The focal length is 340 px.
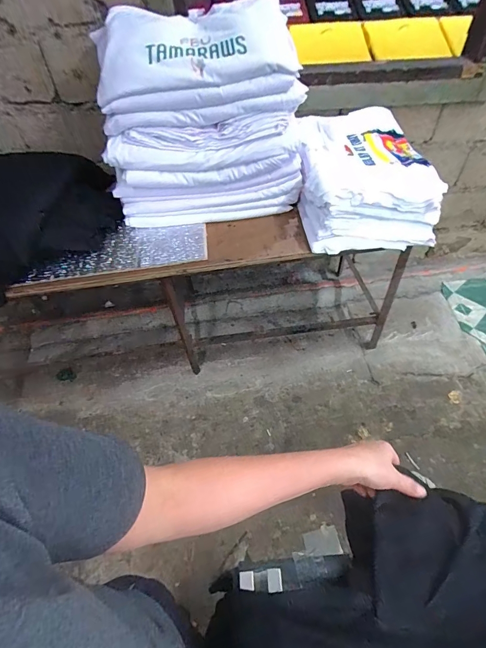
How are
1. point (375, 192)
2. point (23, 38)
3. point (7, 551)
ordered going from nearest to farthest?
point (7, 551) → point (375, 192) → point (23, 38)

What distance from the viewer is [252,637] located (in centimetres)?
36.5

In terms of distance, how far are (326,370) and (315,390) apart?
0.363 ft

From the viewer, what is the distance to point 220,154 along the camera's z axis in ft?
3.330

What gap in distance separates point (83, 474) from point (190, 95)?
3.278 feet

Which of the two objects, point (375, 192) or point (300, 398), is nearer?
point (375, 192)

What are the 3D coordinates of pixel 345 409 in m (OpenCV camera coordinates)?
(0.414, 0.342, 1.384)

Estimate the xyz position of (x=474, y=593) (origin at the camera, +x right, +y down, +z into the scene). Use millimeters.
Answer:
(242, 282, 362)

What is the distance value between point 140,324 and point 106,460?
59.11 inches

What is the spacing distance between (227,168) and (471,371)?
4.163ft

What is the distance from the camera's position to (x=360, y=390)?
4.671 ft

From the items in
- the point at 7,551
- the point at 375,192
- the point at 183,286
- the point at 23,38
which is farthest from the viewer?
the point at 183,286

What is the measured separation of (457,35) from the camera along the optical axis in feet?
6.606

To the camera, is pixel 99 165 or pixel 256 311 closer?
pixel 99 165

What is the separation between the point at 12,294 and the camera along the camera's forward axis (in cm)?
103.4

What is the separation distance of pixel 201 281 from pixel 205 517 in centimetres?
161.0

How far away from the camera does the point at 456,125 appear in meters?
1.353

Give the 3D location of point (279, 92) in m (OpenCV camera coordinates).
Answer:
(0.101, -0.649, 0.951)

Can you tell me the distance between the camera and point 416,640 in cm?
33.9

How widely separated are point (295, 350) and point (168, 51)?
3.838ft

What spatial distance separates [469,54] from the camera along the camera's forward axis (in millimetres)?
1181

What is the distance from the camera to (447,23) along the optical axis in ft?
6.405

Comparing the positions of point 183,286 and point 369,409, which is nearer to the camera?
point 369,409
